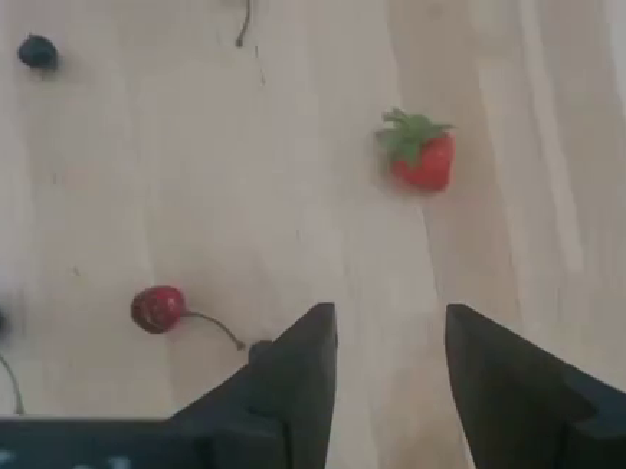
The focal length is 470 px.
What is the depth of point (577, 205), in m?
0.273
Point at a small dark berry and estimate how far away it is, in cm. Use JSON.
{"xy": [39, 55], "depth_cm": 21.2}
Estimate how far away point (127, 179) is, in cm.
22.2
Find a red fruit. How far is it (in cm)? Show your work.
Location: (157, 307)
Edges: (140, 325), (177, 289)
Span in the image = √((177 - 140)² + (325 - 289)²) = 52 px
Real span ≈ 2.3 cm
Distance from the camera = focal length × real span / span in the image = 470 × 2.3 / 52 = 20.8 cm
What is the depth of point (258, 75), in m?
0.239
